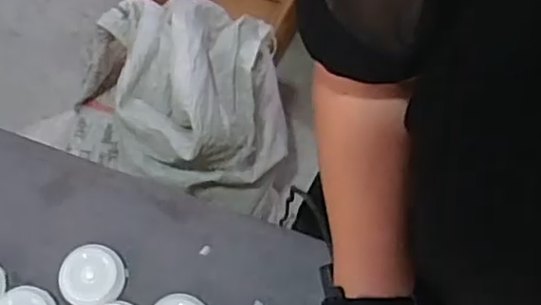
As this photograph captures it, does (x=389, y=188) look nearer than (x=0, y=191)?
Yes

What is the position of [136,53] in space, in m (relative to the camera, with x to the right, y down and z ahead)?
(-0.184, -0.135, 0.883)

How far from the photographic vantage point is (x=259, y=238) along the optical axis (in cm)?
61.8

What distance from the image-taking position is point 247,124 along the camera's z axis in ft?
2.998

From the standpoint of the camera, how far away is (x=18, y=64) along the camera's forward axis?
4.832 ft

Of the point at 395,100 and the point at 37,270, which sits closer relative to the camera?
the point at 395,100

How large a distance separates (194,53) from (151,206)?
0.830 ft

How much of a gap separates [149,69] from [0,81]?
0.722 m

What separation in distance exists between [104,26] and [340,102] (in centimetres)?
61.1

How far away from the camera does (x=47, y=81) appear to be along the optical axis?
147.0 cm

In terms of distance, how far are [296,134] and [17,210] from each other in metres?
0.909

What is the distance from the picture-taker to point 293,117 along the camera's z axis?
149.6 cm

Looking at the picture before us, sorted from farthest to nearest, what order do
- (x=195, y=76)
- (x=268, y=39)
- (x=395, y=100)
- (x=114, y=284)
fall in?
(x=268, y=39) > (x=195, y=76) > (x=114, y=284) > (x=395, y=100)

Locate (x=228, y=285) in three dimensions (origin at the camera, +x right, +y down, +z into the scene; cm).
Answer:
(-4.0, 12.4, 60.0)

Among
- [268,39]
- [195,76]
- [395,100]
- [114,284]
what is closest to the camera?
[395,100]

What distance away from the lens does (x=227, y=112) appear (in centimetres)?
86.4

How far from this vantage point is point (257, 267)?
0.609 metres

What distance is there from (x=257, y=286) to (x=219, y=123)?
288 millimetres

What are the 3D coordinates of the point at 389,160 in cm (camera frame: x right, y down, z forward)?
(7.4, 0.5, 41.4)

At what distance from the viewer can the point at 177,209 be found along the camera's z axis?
62.3 cm

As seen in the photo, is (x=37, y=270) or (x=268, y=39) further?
(x=268, y=39)

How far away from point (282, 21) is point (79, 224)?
3.061 ft

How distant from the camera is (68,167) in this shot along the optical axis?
0.626m
